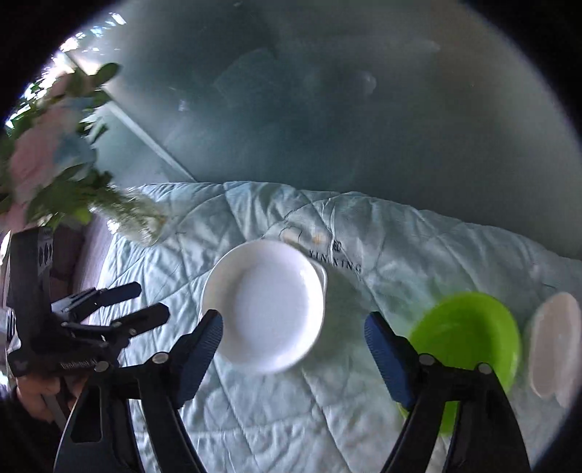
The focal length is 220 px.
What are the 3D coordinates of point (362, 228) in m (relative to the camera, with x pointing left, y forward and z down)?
(-0.071, 0.225, -0.025)

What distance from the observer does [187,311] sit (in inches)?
10.33

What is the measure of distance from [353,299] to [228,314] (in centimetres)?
13.8

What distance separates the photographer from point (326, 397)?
0.601 feet

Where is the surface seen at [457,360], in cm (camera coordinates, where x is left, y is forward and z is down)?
(-14.0, 13.6, 9.3)

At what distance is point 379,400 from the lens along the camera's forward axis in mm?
166

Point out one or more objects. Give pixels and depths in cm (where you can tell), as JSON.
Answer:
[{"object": "white bowl", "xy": [553, 342]}, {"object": "plate", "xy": [264, 306], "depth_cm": 22.8}, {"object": "green bowl", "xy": [466, 338], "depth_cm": 14.0}]

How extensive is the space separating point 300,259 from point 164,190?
1.037 ft

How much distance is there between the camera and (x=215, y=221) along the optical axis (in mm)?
294

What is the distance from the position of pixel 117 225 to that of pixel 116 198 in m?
0.043

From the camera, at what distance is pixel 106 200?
0.241 meters

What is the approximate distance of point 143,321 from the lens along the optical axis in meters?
0.121

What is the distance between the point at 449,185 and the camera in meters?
0.219

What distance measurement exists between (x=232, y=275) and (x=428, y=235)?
8.81 inches

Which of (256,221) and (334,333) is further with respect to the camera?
(256,221)

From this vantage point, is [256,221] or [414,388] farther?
[256,221]

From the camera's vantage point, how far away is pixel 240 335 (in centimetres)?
22.3
